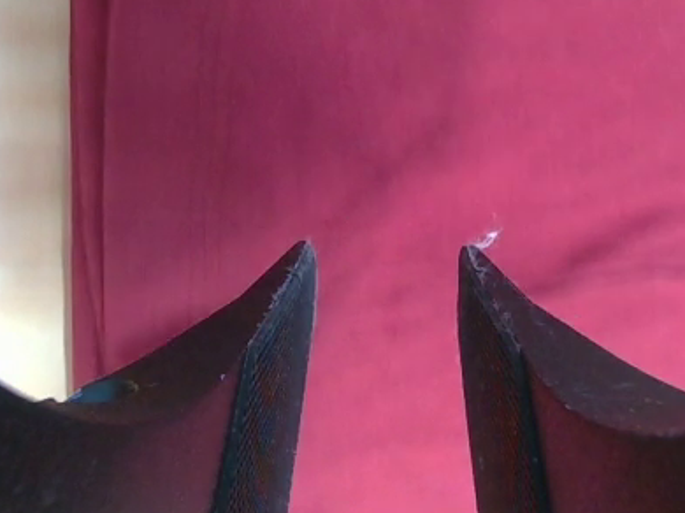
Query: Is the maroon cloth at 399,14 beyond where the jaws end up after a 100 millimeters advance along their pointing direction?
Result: nope
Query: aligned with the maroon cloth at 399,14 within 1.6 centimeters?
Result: nope
